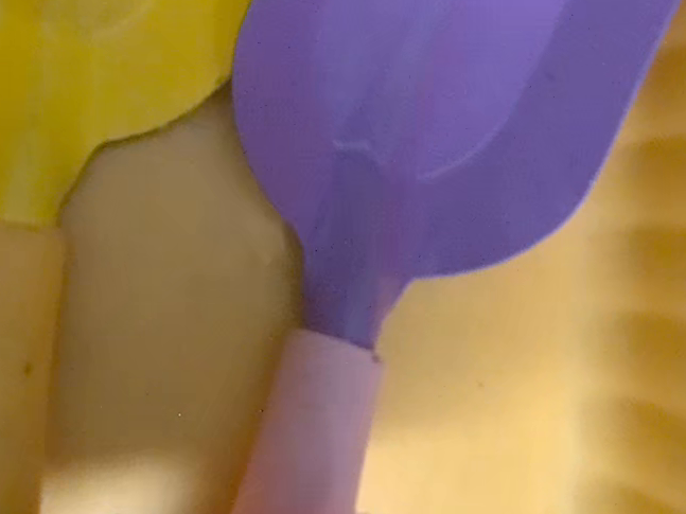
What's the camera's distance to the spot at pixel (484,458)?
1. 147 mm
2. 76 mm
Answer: 1
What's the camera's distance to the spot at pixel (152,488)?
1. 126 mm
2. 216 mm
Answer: 1
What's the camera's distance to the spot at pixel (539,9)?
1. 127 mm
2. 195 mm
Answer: 1
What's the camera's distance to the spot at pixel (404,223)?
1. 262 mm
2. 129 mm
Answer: 2
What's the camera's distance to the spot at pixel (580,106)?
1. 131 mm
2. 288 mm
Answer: 1
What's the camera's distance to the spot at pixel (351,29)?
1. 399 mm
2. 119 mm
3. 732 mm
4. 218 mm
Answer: 2
